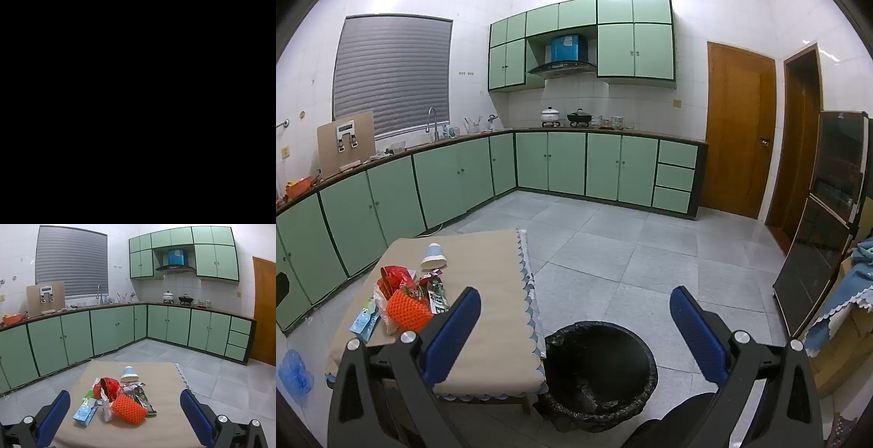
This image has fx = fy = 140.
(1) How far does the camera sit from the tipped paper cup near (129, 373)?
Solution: 2.1 feet.
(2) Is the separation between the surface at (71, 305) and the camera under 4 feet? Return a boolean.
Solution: False
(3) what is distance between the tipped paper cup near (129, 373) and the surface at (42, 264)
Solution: 6.8 feet.
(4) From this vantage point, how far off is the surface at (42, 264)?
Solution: 4.8 feet.
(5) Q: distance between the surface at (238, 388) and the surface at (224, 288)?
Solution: 6.1 feet.
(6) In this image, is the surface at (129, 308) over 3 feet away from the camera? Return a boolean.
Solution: True
